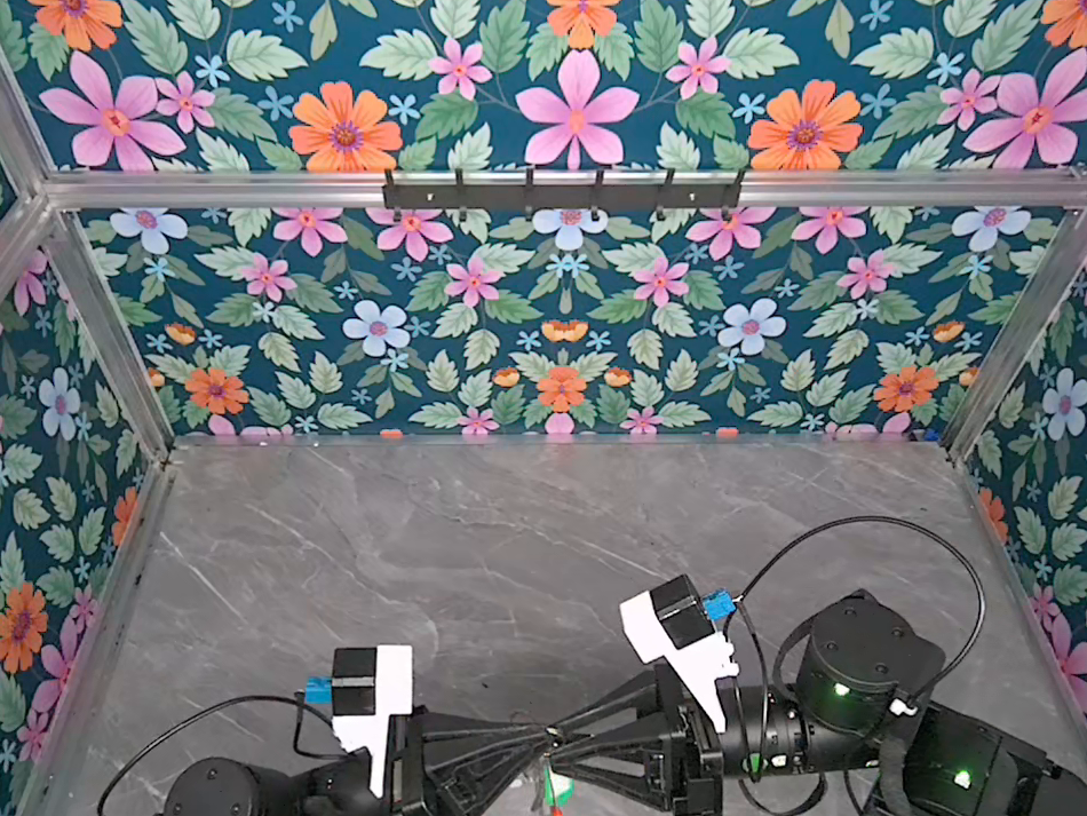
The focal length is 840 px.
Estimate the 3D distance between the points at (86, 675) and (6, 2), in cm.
73.6
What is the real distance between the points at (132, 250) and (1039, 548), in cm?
121.5
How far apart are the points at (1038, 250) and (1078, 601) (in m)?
0.435
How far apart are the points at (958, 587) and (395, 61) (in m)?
0.913
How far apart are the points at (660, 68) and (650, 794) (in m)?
0.725
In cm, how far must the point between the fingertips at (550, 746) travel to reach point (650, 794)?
6.9
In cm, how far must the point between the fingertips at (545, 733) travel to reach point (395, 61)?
69.3
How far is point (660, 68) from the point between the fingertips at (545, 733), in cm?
69.8
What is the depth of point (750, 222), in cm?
100.8
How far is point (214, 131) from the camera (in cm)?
91.0
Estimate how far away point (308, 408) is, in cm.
122.0
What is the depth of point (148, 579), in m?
1.091
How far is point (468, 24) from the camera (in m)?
0.823
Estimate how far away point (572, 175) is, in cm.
95.7
